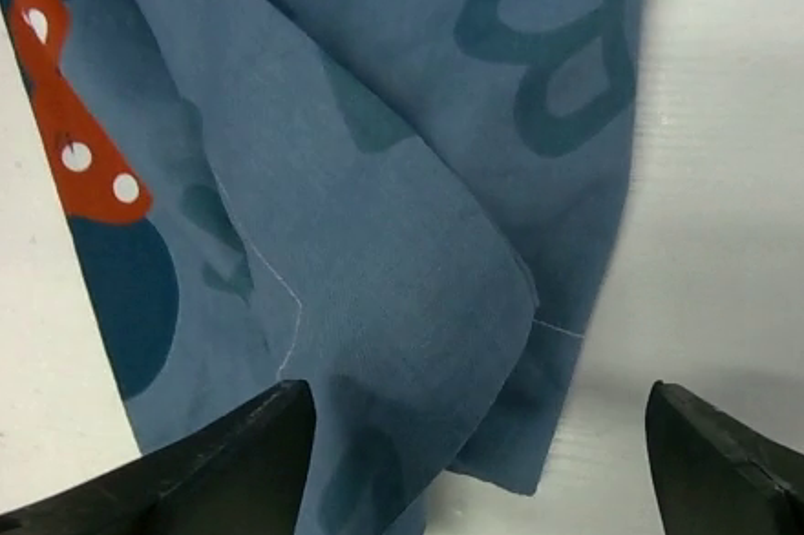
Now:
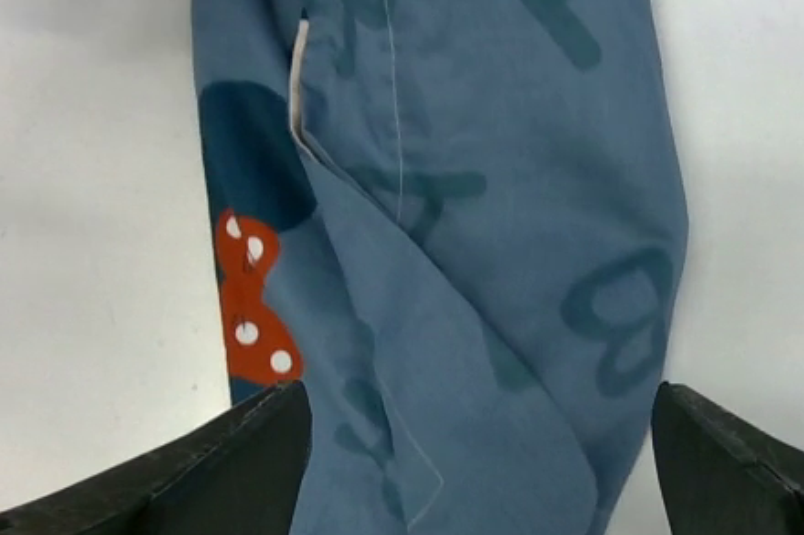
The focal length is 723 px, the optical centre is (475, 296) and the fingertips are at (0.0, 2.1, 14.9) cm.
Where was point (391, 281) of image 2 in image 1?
[205, 29]
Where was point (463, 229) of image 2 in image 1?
out of view
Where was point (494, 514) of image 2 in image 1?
[374, 338]
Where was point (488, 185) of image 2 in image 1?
out of view
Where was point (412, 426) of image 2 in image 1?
[251, 230]
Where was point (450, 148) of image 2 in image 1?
out of view
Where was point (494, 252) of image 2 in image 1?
out of view
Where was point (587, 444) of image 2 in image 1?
[511, 224]
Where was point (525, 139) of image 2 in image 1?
out of view
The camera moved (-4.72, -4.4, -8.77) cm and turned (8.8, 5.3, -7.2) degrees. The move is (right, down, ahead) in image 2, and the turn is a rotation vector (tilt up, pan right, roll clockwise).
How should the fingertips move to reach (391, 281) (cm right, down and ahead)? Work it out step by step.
Same point in image 1: (205, 29)
Lens distortion: small
With the camera's turn undone = (205, 29) rotated by (-8.8, -5.3, 7.2) degrees = (170, 107)
Parallax in x = 170 - 391 = -221 px
Pixels from centre = 170 - 475 = -305 px
Depth = (focal length · move right - pixels from centre · move ahead) / parallax = (723 · (-4.72) - (-305) · (-8.77)) / (-221) = (-3412.56 - 2674.85) / (-221) = -6087.41 / (-221) = 27.5 cm
Right of the camera = (x - centre x) · depth / focal length = (391 - 475) · 27.5 / 723 = -3.2 cm
Down from the camera = (y - centre y) · depth / focal length = (281 - 296) · 27.5 / 723 = -0.6 cm
From the fingertips = (right, down, depth) - fingertips = (-3.2, -0.6, 27.5) - (0.0, 2.1, 14.9) = (-3.2, -2.7, 12.6) cm
Would closing now pinch that exact spot? no
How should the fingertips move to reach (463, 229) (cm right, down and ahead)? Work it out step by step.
Same point in image 1: out of view, so can't triangulate
Depth by eye ≈ 29.3 cm
Right of the camera = (x - centre x) · depth / focal length = (463 - 475) · 29.3 / 723 = -0.5 cm
Down from the camera = (y - centre y) · depth / focal length = (229 - 296) · 29.3 / 723 = -2.7 cm
From the fingertips = (right, down, depth) - fingertips = (-0.5, -2.7, 29.3) - (0.0, 2.1, 14.9) = (-0.5, -4.8, 14.4) cm
Would closing now pinch that exact spot? no
